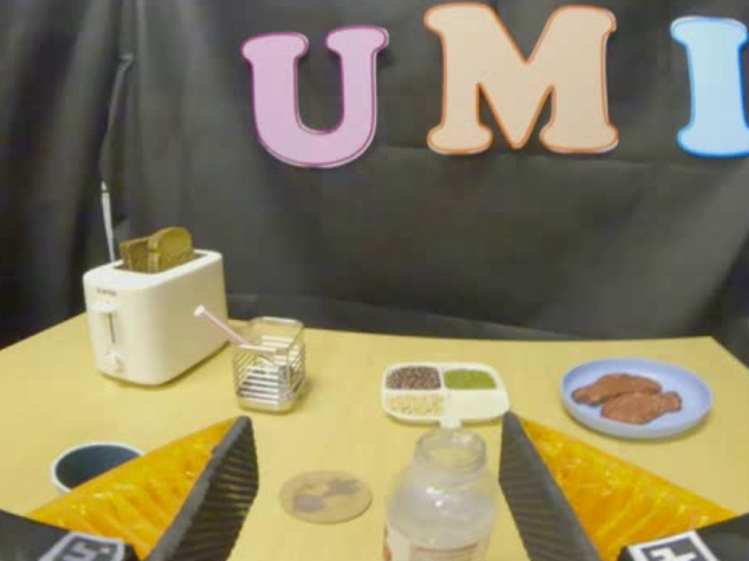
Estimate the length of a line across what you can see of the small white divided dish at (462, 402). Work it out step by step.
True size: about 15.4 cm
Opposite edges: (381, 392), (507, 392)
Size in the image = 507 - 381 = 126 px
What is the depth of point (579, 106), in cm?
87.2
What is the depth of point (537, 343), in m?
0.782
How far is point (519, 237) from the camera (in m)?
0.926
